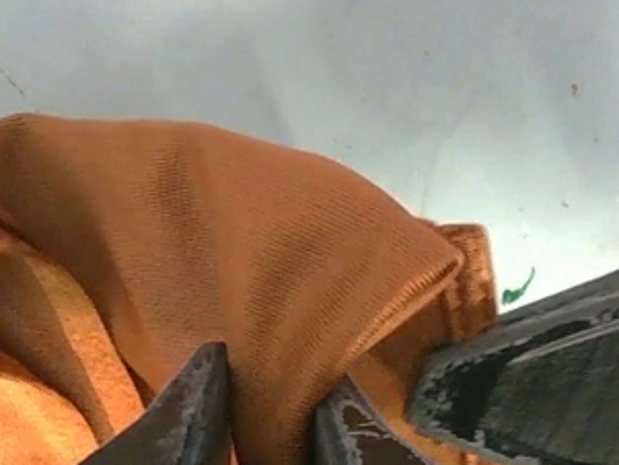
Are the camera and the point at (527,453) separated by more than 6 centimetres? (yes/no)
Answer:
Yes.
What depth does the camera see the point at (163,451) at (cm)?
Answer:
Around 9.8 centimetres.
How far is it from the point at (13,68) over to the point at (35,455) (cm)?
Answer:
Around 7.8 centimetres.
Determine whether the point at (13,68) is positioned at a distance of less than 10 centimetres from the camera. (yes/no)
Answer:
No.
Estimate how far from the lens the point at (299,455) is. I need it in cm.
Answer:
Around 13.3 centimetres.
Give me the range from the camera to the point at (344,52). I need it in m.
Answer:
Around 0.199 metres.
